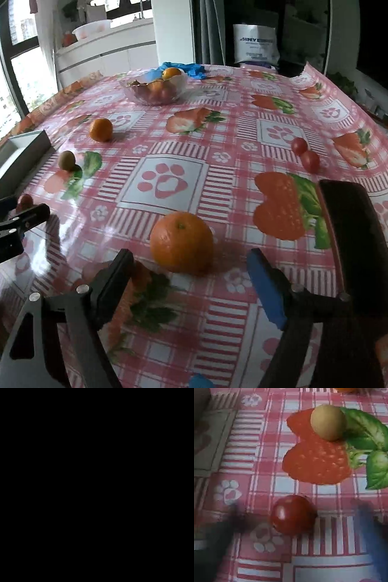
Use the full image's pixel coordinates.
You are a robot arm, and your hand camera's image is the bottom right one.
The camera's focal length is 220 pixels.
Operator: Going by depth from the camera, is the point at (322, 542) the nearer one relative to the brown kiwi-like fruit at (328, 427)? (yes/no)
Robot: yes
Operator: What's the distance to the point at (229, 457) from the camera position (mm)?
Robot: 152 millimetres
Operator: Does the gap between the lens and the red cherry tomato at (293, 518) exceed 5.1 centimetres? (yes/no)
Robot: yes
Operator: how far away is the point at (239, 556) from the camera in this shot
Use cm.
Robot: 11.8 centimetres
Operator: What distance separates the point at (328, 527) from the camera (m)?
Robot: 0.124 metres
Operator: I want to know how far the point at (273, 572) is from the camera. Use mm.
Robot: 113 millimetres
